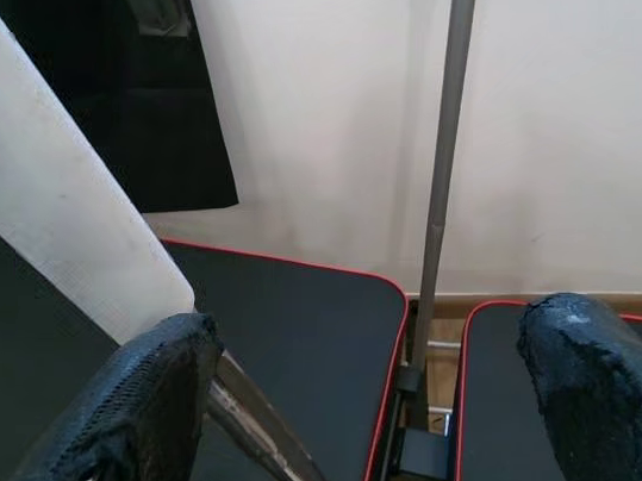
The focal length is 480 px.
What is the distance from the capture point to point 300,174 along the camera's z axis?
0.728 metres

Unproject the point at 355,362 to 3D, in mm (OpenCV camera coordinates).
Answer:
(30, 105, 417)

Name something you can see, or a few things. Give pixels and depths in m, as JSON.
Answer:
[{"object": "white grip", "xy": [53, 195], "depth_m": 0.075}]

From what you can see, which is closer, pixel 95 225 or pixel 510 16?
pixel 95 225

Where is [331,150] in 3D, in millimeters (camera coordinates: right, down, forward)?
(15, -128, 688)

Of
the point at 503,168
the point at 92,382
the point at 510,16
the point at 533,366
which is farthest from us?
the point at 503,168

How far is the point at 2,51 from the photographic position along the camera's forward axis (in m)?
0.066

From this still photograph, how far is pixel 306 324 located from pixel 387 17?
0.348 meters

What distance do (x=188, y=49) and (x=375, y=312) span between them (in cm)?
34.5

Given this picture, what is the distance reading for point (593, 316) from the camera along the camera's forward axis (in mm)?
82

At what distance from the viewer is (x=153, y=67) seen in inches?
21.12

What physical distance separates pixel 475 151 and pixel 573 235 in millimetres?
249

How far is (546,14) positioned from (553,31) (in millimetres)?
23

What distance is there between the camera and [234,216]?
0.811 metres

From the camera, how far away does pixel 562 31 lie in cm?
52.5

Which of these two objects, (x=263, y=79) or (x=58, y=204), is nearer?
(x=58, y=204)

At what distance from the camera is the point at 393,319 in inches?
17.30

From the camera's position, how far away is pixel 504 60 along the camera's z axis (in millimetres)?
557
